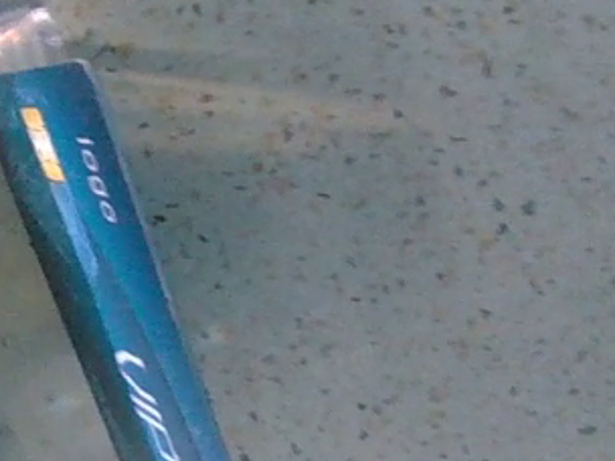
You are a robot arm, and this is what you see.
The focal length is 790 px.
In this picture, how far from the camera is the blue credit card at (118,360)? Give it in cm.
Its depth is about 13.0 cm.

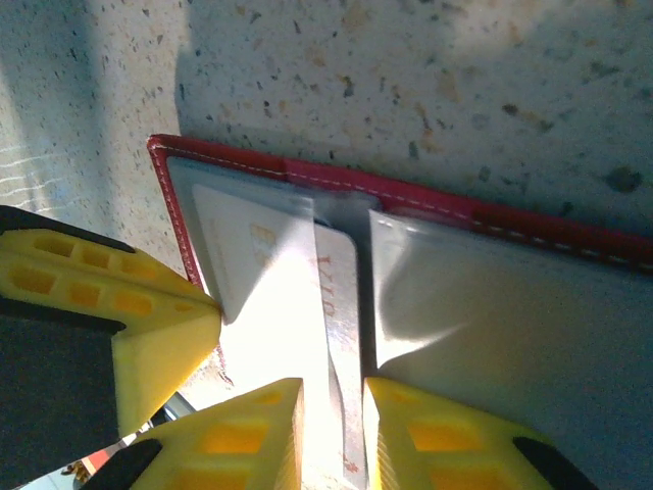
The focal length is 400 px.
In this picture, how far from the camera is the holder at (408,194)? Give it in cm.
Its depth is about 7.1 cm.

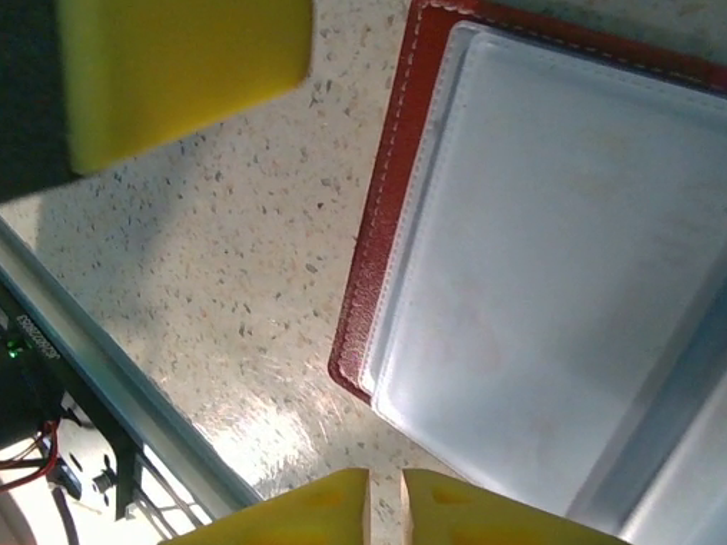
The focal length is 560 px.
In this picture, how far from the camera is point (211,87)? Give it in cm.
Its depth is about 7.2 cm.

